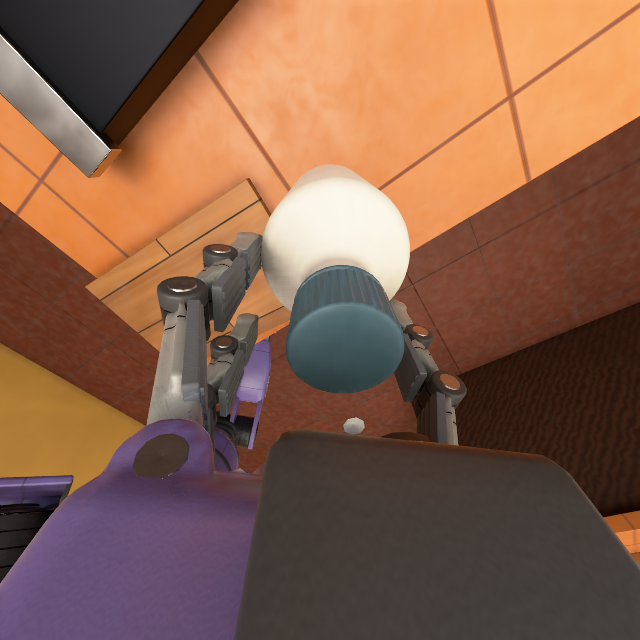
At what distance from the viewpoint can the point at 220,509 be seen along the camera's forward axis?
3.6cm

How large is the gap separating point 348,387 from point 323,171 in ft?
0.470

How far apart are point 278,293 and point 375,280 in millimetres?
67

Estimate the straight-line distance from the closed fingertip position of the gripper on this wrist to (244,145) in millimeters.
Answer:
307

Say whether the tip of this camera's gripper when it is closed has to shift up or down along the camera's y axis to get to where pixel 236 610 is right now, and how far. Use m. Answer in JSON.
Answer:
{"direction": "down", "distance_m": 0.034}

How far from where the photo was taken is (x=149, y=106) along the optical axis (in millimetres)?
312

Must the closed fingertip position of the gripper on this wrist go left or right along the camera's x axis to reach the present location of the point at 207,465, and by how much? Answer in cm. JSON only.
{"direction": "left", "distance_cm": 1.9}

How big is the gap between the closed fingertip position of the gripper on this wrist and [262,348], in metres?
0.830

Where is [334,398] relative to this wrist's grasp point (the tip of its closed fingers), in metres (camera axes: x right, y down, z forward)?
(0.110, 0.603, 1.819)

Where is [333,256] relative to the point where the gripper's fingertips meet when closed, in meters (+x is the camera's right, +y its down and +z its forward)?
(0.005, -0.025, -0.044)

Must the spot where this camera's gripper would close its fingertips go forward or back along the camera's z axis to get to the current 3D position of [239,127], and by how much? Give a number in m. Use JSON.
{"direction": "forward", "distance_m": 0.172}

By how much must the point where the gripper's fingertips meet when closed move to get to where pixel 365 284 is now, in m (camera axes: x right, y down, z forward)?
(0.014, -0.010, -0.070)

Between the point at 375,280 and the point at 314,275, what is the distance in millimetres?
23

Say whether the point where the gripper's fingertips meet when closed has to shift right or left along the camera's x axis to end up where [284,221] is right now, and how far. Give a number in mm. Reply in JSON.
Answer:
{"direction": "left", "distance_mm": 18}

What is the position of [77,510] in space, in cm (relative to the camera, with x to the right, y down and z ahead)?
(-3.1, 2.4, 3.3)

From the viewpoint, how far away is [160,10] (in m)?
0.238

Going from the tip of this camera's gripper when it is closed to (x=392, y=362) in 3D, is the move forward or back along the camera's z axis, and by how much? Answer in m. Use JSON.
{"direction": "back", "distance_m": 0.071}

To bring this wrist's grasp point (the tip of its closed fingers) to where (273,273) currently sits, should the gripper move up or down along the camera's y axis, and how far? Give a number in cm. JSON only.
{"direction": "up", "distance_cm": 2.3}

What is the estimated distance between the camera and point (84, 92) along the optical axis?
27.1 centimetres

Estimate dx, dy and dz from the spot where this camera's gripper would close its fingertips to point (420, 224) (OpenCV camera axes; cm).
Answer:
(15.1, -14.2, 23.6)
